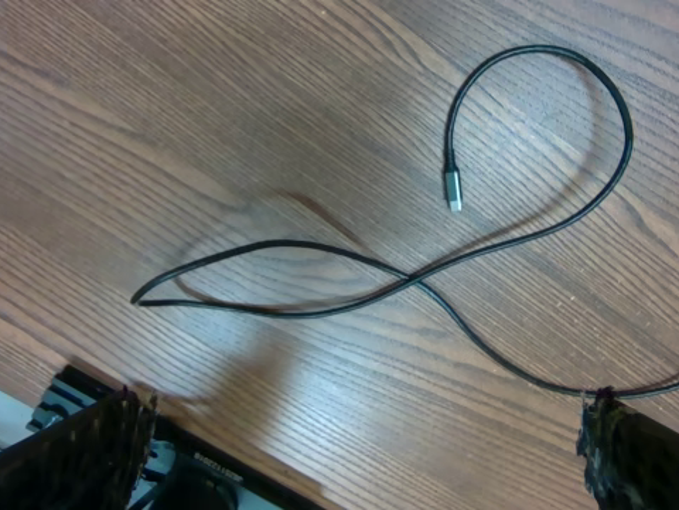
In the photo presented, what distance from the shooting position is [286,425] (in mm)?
404

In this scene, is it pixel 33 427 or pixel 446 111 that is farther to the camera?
pixel 33 427

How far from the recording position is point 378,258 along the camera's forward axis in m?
0.351

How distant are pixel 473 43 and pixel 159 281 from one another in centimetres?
29.3

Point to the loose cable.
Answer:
(419,281)

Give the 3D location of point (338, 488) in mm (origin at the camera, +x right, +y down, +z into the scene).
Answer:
(0, 212, 418)

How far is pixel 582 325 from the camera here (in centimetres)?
35.0

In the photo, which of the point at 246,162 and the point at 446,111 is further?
the point at 246,162

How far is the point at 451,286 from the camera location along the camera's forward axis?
0.352 m

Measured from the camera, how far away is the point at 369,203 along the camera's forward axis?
13.37 inches

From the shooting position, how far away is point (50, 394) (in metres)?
0.395

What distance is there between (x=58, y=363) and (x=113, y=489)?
0.378 m

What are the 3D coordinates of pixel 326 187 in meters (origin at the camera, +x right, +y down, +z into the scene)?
(-0.009, -0.049, 0.340)

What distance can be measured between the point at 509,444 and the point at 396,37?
339 millimetres

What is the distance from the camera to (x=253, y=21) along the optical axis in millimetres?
313

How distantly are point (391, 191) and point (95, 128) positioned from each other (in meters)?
0.220

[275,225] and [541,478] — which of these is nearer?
[275,225]

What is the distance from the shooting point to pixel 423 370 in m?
0.375
